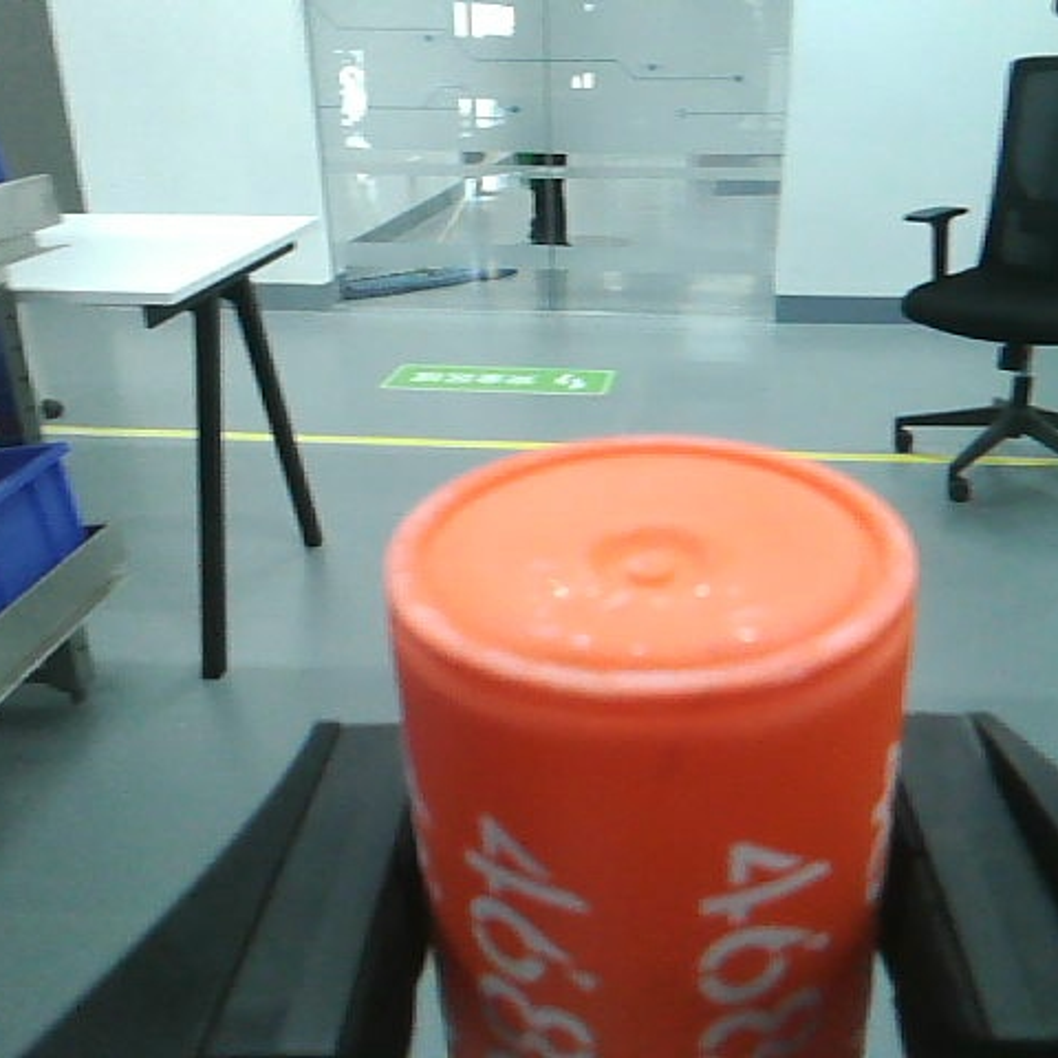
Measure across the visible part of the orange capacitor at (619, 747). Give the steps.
True size ≈ 3.8 cm
Opposite edges: (406, 747), (900, 747)
Size in the image = 900 − 406 = 494 px
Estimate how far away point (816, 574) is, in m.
0.083
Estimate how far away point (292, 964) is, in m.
0.075
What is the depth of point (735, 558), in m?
0.085
